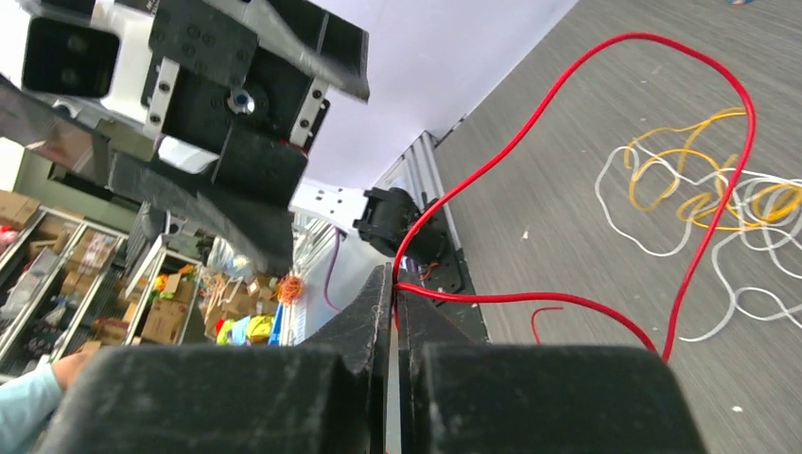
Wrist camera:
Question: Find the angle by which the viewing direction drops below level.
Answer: 30 degrees

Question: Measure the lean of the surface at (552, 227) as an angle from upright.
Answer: 90 degrees

